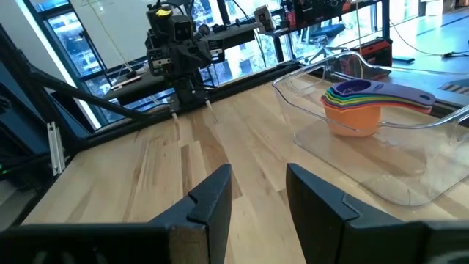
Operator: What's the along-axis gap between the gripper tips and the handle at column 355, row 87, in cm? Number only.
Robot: 27.0
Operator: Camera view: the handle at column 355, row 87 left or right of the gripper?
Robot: right
